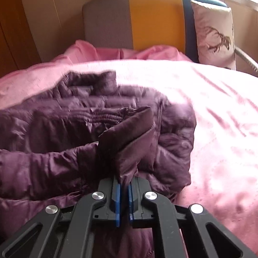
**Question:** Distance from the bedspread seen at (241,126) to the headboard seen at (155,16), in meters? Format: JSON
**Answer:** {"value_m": 0.96}

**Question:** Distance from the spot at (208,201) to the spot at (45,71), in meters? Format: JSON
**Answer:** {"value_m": 0.75}

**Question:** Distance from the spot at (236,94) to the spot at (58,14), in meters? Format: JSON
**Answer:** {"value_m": 1.58}

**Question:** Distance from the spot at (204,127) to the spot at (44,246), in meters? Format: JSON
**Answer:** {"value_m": 0.32}

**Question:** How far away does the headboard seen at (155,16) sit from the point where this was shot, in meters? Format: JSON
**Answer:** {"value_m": 0.82}

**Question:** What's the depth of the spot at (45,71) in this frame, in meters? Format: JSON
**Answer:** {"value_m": 0.58}

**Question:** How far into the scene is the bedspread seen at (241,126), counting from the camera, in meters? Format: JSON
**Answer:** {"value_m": 0.28}

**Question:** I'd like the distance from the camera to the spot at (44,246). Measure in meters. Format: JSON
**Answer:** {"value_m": 0.04}

